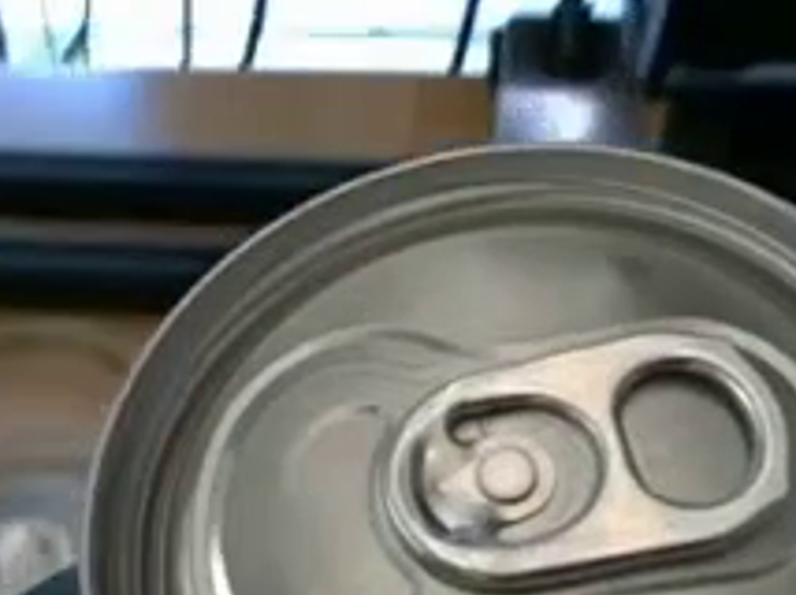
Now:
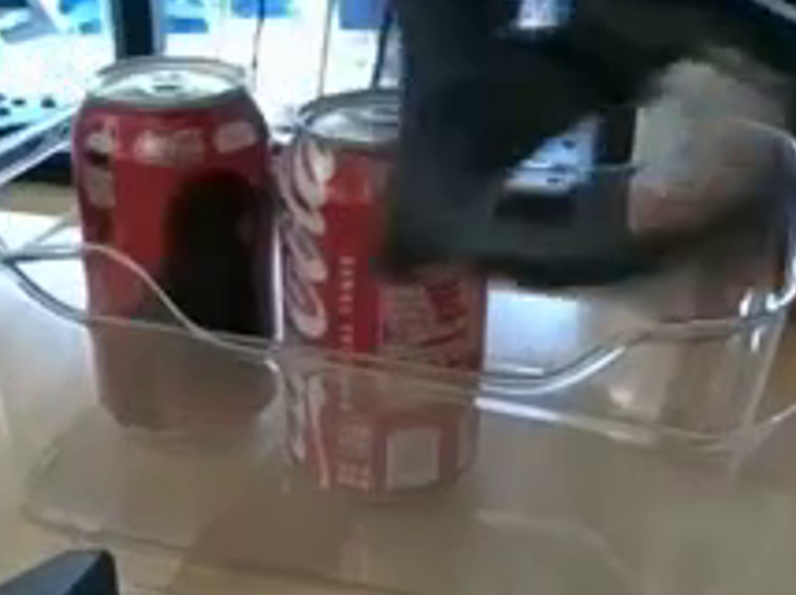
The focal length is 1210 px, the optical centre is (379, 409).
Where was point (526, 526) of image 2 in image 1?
out of view
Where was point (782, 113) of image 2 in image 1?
moved
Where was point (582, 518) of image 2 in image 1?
out of view
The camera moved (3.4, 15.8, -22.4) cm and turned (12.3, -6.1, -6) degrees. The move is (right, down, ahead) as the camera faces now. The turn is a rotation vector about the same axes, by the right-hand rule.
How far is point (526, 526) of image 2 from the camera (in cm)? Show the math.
Match in image 1: out of view, so can't triangulate
Depth by eye ≈ 39.2 cm
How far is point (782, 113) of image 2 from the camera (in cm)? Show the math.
Match in image 1: it moved, so can't triangulate
Depth by eye ≈ 23.8 cm
